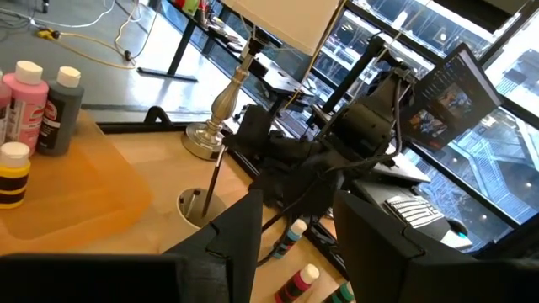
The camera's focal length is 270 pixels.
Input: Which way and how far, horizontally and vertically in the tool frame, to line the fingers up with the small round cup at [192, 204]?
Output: left 0.141m, down 0.173m
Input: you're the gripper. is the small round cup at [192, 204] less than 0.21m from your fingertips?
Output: no
